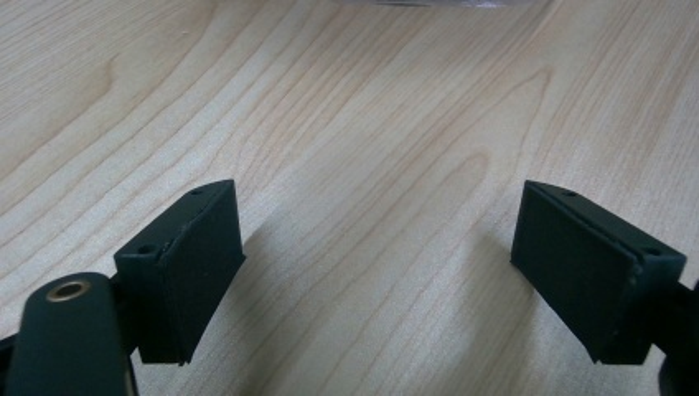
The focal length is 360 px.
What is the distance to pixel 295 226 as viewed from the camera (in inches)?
4.17

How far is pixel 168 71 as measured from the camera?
0.436 ft

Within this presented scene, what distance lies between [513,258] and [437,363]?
0.120ft

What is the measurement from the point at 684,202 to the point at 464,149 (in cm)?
6.9

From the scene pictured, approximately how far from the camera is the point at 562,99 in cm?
12.8

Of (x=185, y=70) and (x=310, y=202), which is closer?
(x=310, y=202)

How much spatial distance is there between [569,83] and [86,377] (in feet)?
0.517

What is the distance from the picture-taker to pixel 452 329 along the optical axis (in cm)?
9.3

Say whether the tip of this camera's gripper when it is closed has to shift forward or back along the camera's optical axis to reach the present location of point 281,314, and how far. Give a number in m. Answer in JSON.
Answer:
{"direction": "back", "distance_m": 0.019}

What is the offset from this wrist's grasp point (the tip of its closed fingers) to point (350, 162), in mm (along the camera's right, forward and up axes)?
(-9, 2, 19)

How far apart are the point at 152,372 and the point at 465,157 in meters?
0.106

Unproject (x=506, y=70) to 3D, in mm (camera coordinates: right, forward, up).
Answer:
(59, 134, 48)

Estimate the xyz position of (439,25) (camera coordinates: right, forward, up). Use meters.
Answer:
(0.036, 0.145, 0.070)

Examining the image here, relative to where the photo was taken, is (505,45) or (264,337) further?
(505,45)

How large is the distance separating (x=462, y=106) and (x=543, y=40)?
50 mm

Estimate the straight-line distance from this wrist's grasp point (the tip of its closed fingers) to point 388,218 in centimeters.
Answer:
0.7

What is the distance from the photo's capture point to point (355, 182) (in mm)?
113

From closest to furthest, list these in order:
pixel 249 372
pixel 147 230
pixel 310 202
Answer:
pixel 147 230
pixel 249 372
pixel 310 202

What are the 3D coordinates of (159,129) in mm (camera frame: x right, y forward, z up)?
(-65, 121, 23)

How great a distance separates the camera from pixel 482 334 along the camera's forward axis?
0.093 metres

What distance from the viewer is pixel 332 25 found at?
144 millimetres

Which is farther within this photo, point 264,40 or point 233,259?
point 264,40

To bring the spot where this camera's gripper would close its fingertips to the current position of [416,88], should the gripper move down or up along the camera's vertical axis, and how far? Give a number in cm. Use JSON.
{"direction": "up", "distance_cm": 4.7}

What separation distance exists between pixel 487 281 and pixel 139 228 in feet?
0.333

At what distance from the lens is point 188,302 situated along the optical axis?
0.221 feet

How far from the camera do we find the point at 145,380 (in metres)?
0.086

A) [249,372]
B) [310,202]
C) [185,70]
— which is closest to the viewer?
[249,372]
